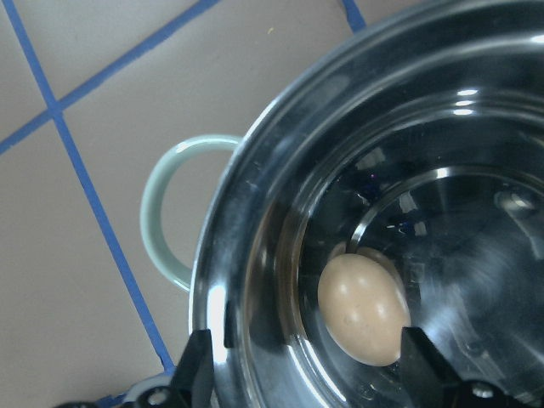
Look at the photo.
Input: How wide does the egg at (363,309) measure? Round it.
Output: Looks like 6 centimetres.
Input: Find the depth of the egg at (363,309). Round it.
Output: The egg at (363,309) sits about 21 centimetres away.
